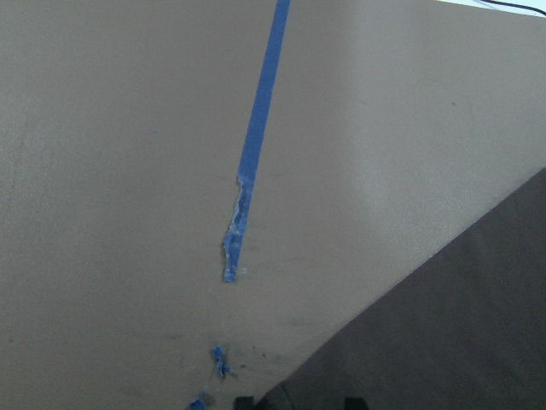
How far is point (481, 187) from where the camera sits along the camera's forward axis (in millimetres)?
223

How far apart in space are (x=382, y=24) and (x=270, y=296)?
227 millimetres

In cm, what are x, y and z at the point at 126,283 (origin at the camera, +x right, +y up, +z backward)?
(-6.7, -3.4, -18.0)

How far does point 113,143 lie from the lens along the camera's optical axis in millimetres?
221

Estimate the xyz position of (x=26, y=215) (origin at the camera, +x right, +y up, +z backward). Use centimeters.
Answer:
(-12.1, -0.4, -19.4)

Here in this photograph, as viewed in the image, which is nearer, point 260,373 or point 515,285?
point 260,373

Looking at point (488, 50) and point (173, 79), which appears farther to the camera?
point (488, 50)

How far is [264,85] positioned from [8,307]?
0.182 metres

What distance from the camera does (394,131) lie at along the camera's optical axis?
24.0cm

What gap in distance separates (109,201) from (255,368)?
0.109 metres

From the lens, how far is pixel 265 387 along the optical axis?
0.162m

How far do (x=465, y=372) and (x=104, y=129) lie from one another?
21.9 cm

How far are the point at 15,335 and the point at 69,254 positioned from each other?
3.9 cm

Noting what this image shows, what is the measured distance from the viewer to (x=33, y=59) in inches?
9.89

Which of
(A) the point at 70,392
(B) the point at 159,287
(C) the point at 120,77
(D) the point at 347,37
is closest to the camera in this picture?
(A) the point at 70,392

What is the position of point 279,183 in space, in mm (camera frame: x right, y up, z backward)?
(3, 13, -214)

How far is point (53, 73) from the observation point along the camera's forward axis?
24.6 cm

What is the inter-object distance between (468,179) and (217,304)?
155 millimetres

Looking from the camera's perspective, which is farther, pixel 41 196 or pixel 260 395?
pixel 41 196

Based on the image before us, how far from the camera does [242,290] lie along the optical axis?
0.597 ft

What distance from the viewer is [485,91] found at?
265mm

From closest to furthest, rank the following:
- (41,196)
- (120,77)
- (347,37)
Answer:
(41,196) < (120,77) < (347,37)

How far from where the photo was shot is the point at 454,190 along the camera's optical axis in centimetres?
22.0
